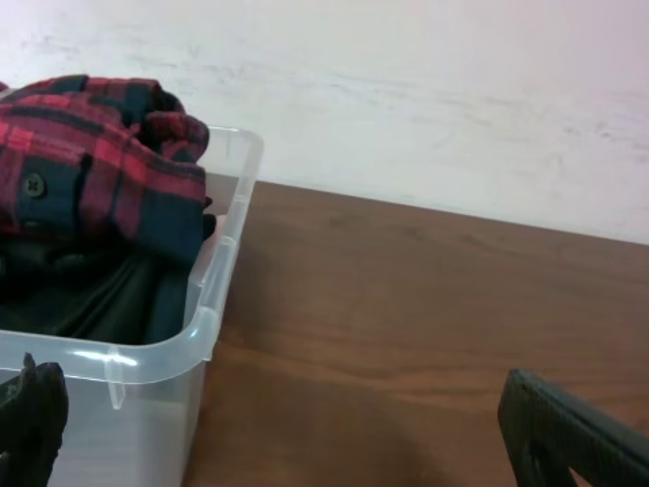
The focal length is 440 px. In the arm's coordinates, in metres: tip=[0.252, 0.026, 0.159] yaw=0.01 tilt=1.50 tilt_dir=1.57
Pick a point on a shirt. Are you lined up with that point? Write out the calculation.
Shirt: at (30, 161)
Going straight down, the gripper lands: below the picture
Error right in the picture ~ -0.115 m
Error up in the picture ~ 0.121 m
Picture right, in the arm's axes = (cos(yaw), sin(yaw)) = (cos(0.01), sin(0.01)) = (1.000, 0.010)
Picture up, in the arm's axes = (-sin(yaw), cos(yaw)) = (-0.010, 1.000)
Move = error right * picture right + error up * picture up = -0.115 * (1.000, 0.010) + 0.121 * (-0.010, 1.000) = (-0.116, 0.120) m
Goal = tip + move = (0.252, 0.026) + (-0.116, 0.120) = (0.136, 0.146) m
Distance to move = sqrt((-0.116)**2 + 0.120**2) = 0.167 m
Lined up (within 0.02 m)? 0.167 >= 0.02, so no
